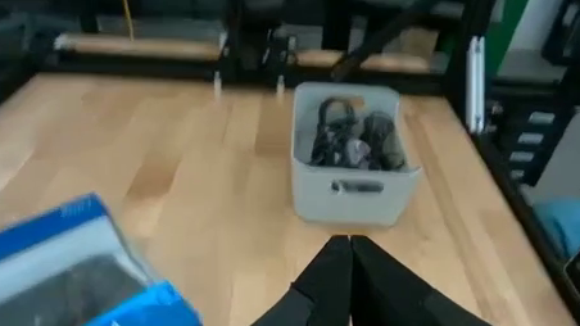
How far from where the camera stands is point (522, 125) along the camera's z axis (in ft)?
2.464

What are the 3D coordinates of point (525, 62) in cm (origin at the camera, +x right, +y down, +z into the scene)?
(183.0, -78.1, 316.1)

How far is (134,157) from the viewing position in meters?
0.554

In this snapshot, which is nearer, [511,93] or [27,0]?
[511,93]

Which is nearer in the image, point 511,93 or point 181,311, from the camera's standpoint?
point 181,311

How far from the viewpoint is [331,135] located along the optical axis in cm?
51.1

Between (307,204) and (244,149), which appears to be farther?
(244,149)

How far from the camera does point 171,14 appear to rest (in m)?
3.496

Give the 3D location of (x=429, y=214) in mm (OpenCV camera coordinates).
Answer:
(167, 63, 487)

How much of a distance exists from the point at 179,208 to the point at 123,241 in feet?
0.345

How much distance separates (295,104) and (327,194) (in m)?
0.141

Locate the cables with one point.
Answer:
[352,137]

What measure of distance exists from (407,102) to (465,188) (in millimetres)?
238

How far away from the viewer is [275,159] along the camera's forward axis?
564mm

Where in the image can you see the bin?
(345,195)

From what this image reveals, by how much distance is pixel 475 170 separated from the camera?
568 mm

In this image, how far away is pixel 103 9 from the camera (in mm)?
3124

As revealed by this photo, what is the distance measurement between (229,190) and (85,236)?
0.182 meters

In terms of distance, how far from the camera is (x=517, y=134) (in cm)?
76.1
